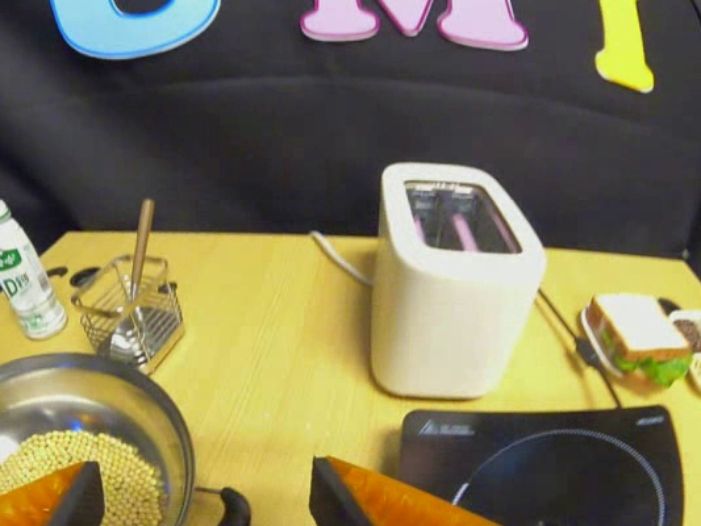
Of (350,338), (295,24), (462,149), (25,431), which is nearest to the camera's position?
(25,431)

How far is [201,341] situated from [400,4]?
2.102 feet

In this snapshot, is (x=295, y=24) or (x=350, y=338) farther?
(x=295, y=24)

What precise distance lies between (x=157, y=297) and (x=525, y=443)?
0.413m

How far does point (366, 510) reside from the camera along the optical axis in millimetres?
106

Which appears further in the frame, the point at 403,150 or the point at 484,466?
the point at 403,150

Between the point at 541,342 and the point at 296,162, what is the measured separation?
49.8cm

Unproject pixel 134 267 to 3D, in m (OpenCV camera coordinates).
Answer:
(-0.240, 0.005, 0.435)

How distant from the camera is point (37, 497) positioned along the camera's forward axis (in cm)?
8.4

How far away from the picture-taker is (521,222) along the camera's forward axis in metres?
0.389

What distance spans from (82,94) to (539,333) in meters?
0.805

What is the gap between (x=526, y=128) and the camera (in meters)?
0.679

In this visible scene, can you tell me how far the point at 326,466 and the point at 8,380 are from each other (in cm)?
32.0

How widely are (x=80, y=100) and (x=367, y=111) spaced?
487mm

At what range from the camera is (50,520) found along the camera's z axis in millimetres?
74

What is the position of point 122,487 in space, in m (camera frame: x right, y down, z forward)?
(-0.161, 0.201, 0.253)

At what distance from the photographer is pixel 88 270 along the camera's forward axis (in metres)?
0.600

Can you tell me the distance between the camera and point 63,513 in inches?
3.11

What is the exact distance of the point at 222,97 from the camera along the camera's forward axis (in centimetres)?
63.6

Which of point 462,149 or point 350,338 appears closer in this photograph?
point 350,338

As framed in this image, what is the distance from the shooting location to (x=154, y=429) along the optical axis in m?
0.287

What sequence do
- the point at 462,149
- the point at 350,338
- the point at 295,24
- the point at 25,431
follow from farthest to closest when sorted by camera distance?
1. the point at 462,149
2. the point at 295,24
3. the point at 350,338
4. the point at 25,431

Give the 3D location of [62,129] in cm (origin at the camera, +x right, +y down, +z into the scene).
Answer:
(-48.1, -28.3, 59.0)
